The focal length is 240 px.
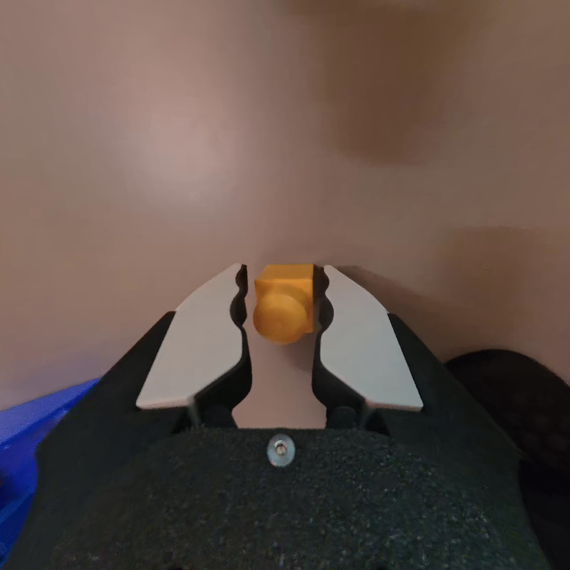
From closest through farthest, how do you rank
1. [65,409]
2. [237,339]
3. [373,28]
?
[237,339] < [373,28] < [65,409]

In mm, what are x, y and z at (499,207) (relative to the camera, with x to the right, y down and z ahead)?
(123, -44, 137)

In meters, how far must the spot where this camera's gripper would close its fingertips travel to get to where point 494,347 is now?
0.154

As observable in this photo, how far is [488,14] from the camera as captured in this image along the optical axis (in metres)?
0.113

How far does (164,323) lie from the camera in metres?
0.086

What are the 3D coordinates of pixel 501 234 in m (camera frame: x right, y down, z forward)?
(0.128, -0.030, 0.141)

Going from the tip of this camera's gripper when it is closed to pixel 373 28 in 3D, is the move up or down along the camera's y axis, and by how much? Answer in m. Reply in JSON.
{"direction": "up", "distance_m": 0.119}

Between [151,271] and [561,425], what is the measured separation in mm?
293

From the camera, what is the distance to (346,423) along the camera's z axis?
0.057 m

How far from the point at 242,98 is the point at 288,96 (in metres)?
0.026

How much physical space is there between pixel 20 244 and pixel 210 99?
7.10 inches

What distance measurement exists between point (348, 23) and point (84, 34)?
146mm

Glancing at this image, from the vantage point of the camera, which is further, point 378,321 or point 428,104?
point 428,104

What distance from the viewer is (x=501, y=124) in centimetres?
12.5

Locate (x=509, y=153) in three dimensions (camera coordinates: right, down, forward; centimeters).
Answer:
(12.1, -7.1, 12.9)

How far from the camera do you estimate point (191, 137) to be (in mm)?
145

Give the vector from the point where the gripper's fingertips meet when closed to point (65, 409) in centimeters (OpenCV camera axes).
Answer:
(-14.4, 9.1, 1.4)

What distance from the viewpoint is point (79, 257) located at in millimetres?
179

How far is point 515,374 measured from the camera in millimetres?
152

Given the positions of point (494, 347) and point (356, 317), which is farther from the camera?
point (494, 347)

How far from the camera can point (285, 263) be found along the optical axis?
162mm

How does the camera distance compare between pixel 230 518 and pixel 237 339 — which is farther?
pixel 237 339

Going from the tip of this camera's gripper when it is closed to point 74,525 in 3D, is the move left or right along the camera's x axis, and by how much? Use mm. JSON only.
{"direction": "left", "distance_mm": 33}

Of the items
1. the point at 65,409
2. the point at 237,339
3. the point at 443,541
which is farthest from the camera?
the point at 65,409

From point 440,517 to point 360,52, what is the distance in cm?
18.0

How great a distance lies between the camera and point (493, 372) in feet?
0.505

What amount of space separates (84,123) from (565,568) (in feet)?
1.364
